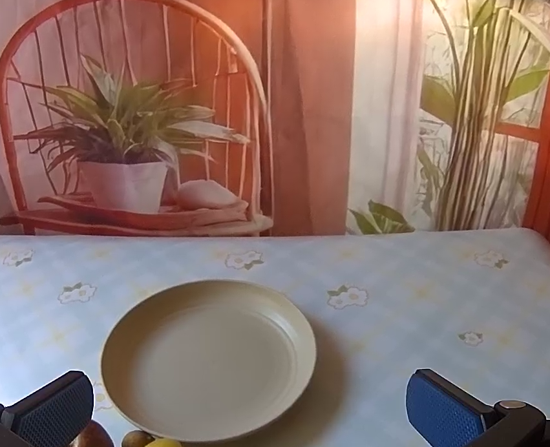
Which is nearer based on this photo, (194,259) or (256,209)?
(194,259)

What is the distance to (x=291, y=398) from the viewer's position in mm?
374

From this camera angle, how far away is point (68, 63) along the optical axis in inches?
23.11

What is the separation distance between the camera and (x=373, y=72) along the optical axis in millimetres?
592

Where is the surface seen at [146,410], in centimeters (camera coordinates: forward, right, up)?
(38.2, -11.0, -16.0)

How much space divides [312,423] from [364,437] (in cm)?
4.5

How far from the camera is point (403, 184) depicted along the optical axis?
682 millimetres

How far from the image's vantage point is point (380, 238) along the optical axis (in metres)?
0.609

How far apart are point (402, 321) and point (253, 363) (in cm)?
16.1

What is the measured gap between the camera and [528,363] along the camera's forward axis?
16.45 inches

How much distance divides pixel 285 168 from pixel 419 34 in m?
0.260

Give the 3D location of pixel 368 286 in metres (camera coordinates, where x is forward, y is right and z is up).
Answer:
(0.529, 0.104, -0.069)

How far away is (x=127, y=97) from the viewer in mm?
614

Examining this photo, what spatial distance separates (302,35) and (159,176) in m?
0.281

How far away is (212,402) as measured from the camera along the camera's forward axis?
1.297 feet

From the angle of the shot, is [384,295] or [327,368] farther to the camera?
[384,295]

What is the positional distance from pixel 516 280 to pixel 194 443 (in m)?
0.412

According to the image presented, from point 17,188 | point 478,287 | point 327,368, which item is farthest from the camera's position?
point 17,188

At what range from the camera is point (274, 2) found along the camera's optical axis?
0.543 meters

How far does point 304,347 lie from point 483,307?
214mm

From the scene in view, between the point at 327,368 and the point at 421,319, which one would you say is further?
the point at 421,319

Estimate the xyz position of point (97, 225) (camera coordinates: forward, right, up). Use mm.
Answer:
(731, -281, -1)

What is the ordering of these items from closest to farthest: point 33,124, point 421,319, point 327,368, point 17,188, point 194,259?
point 327,368 → point 421,319 → point 194,259 → point 33,124 → point 17,188
